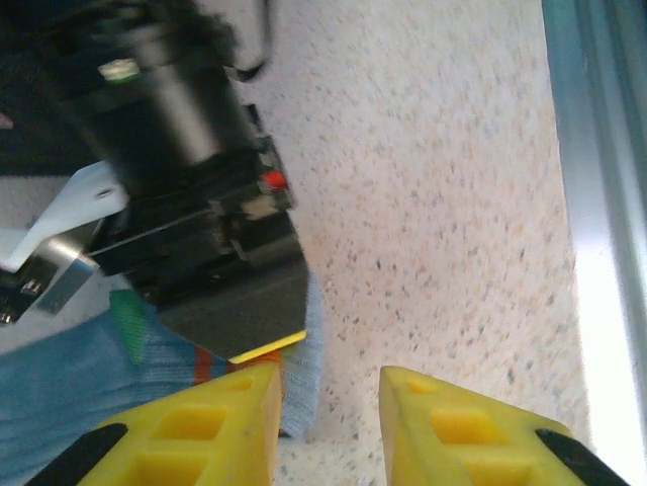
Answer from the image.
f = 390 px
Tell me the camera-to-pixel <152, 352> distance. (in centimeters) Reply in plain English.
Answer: About 22.5 centimeters from the camera.
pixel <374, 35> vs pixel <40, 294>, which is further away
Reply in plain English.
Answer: Pixel <374, 35>, I'd say.
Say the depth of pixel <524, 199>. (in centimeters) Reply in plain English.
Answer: 21.5 centimeters from the camera.
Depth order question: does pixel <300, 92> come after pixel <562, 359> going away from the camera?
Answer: Yes
